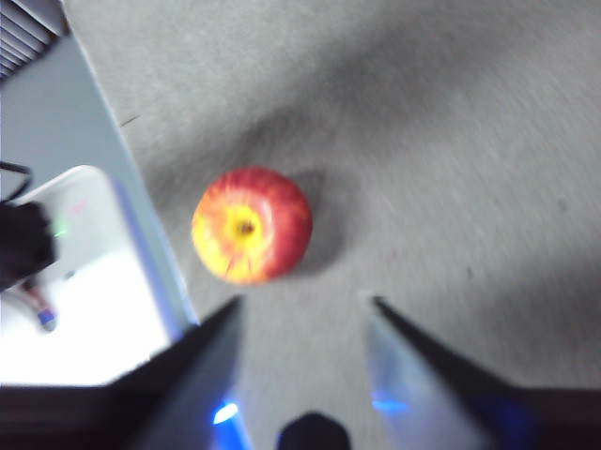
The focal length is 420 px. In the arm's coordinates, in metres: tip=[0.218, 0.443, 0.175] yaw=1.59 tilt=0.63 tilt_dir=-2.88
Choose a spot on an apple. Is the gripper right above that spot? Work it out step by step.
Apple: pixel (251, 220)
Where the gripper would land: (346, 317)
Offset right in the picture ≈ -0.053 m
Offset up in the picture ≈ 0.055 m
Picture right, in the arm's axes = (cos(yaw), sin(yaw)) = (cos(1.59), sin(1.59)) = (-0.019, 1.000)
Picture up, in the arm's axes = (-sin(yaw), cos(yaw)) = (-1.000, -0.019)
Move = offset right · picture right + offset up · picture up = -0.053 · (-0.019, 1.000) + 0.055 · (-1.000, -0.019) = (-0.054, -0.054) m
Goal = tip + move = (0.218, 0.443) + (-0.054, -0.054) = (0.164, 0.389) m
Length of the move = √((-0.054)² + (-0.054)²) = 0.076 m
Lined up (within 0.02 m)? 0.076 ≥ 0.02, so no
